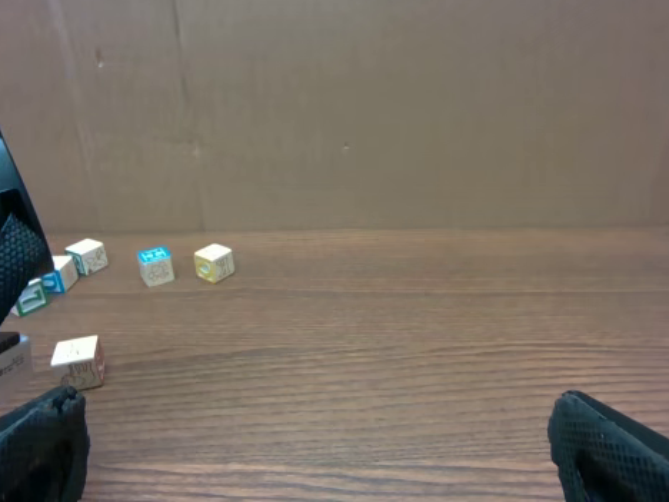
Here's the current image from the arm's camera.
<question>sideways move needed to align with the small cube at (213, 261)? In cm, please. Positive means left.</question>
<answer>12.7</answer>
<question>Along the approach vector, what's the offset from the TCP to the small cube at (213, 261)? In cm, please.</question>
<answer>37.5</answer>
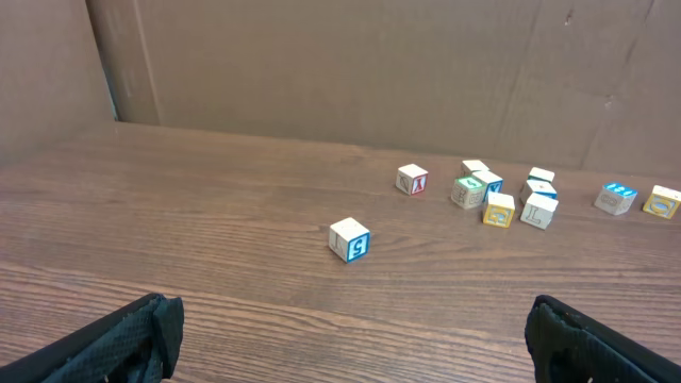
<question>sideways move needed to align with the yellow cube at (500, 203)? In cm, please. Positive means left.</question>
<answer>-19.1</answer>
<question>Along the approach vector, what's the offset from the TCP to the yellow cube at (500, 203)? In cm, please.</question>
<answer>29.7</answer>
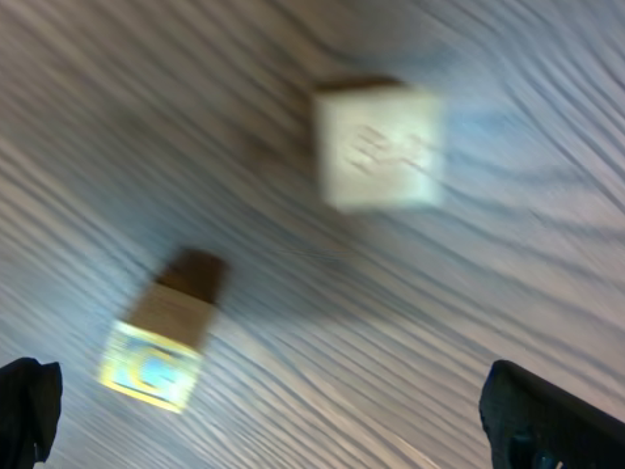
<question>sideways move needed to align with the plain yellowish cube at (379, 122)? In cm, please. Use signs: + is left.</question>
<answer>-3.4</answer>
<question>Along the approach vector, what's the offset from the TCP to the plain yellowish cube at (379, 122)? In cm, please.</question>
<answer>4.4</answer>
